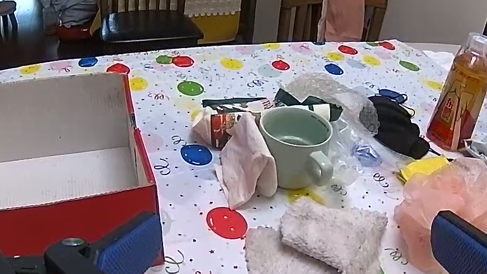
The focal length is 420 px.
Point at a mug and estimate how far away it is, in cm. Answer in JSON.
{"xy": [302, 154], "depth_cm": 45.9}
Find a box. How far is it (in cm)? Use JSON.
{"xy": [27, 164], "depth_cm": 44.1}
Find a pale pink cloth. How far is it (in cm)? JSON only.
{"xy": [340, 23], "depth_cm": 141.6}
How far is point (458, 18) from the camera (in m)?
1.207
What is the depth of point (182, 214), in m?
0.436
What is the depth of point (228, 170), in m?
0.496
